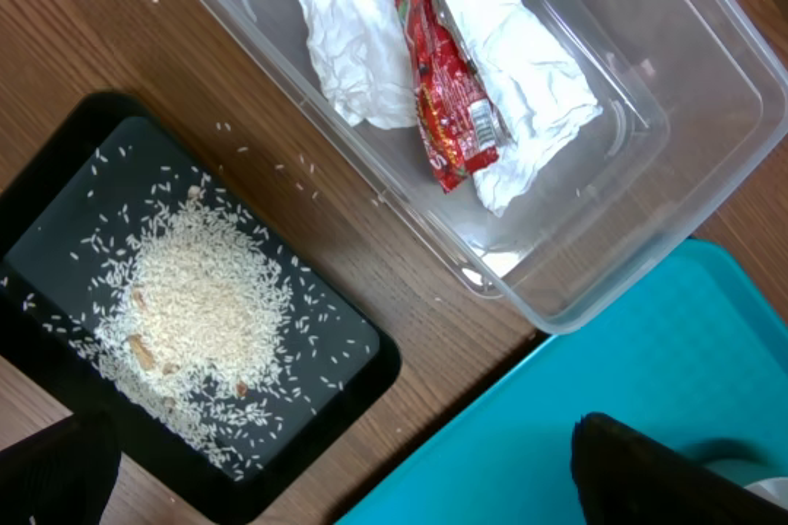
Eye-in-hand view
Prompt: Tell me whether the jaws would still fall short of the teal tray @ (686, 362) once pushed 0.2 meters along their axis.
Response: Yes.

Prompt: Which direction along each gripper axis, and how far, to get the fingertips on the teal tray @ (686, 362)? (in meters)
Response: right 0.275, down 0.168 and forward 0.239

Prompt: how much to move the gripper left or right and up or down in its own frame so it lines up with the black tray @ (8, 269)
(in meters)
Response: left 0.247 and down 0.081

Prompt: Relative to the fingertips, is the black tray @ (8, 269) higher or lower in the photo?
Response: Higher.

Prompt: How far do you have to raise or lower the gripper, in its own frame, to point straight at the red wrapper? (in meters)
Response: up 0.016

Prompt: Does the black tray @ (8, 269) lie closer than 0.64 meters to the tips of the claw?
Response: Yes.

